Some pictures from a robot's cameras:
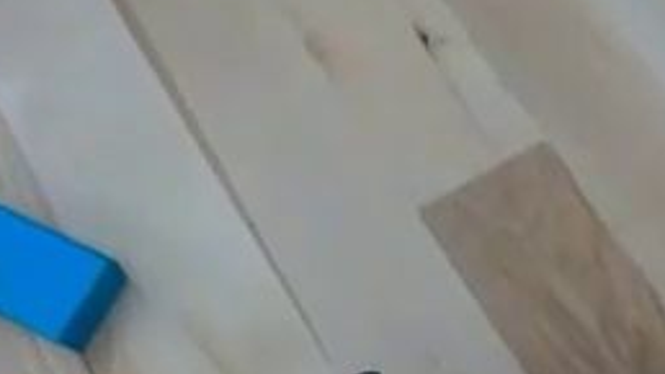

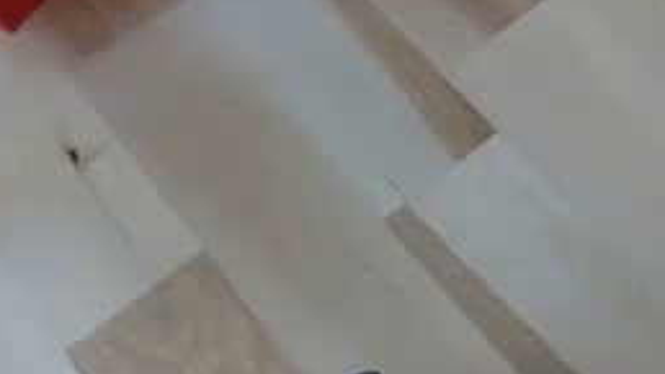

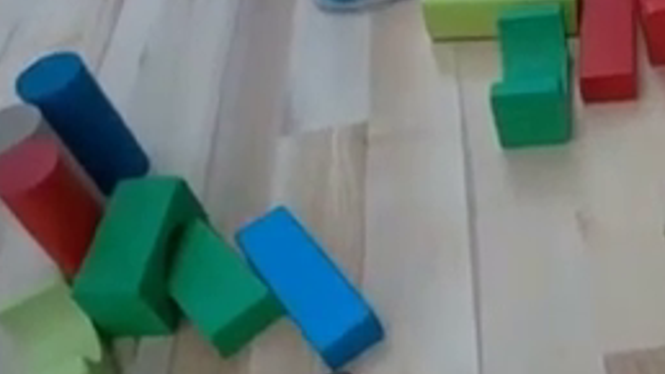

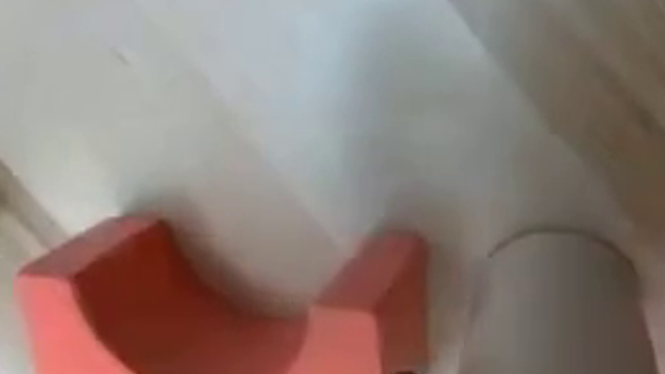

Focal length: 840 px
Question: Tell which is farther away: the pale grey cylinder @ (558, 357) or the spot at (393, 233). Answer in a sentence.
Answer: The spot at (393, 233) is the farther one.

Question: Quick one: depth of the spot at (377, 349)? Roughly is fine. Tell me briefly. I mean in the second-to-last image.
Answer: Roughly 308 mm.

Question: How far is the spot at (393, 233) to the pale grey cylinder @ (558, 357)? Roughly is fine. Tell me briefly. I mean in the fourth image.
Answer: Estimated: 54 mm.

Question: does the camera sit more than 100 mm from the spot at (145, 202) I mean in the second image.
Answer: yes

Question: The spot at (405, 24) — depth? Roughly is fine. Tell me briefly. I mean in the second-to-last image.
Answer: Somewhere near 445 mm.

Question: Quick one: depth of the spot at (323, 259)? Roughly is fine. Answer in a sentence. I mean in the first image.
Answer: The camera is 238 mm from the spot at (323, 259).

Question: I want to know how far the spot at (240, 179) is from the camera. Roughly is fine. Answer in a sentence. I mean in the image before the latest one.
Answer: It's 399 mm away.

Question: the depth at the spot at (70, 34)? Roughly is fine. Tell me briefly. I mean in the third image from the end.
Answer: Estimated at 281 mm.

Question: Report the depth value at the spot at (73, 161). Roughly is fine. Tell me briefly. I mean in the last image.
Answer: Estimated at 167 mm.

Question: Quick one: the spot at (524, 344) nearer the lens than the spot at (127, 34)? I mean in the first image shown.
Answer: yes

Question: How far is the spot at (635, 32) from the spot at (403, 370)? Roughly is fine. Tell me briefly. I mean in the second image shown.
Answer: Just about 127 mm.

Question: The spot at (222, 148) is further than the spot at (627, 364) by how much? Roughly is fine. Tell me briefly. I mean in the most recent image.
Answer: 55 mm.

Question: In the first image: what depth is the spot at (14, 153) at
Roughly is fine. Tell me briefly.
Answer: Approximately 258 mm.

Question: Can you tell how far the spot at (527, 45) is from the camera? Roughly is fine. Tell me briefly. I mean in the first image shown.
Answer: Around 266 mm.

